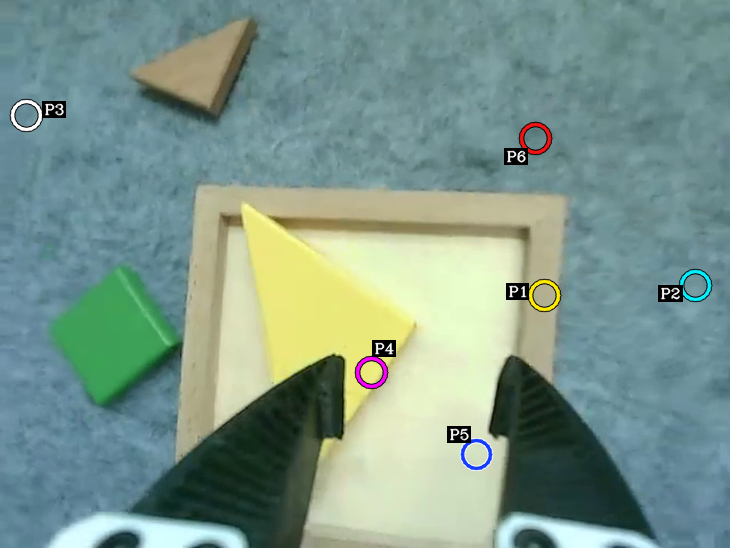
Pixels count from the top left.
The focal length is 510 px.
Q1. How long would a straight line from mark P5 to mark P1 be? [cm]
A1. About 5.5 cm

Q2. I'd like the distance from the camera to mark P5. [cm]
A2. About 16.3 cm

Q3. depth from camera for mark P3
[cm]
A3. About 19.6 cm

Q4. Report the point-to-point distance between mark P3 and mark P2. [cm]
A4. About 24.2 cm

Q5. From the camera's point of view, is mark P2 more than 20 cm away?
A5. No

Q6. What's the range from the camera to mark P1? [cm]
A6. About 15.6 cm

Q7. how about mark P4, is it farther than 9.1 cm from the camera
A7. Yes

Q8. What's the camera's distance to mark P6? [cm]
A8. About 16.6 cm

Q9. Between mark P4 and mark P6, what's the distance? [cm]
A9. About 9.1 cm

